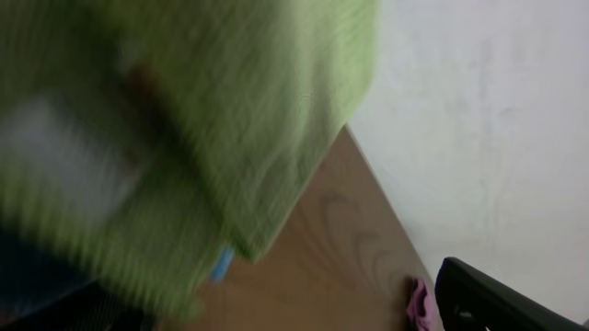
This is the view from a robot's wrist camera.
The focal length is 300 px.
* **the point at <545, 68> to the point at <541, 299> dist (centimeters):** 74.8
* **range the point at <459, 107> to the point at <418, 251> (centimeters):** 52.3
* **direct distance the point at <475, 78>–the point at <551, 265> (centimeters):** 50.3
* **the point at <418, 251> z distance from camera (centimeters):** 74.4
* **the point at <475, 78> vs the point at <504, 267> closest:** point at <475, 78>
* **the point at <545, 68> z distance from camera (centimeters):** 25.4
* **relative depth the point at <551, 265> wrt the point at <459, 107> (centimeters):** 24.6
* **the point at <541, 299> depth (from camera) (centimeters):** 73.5
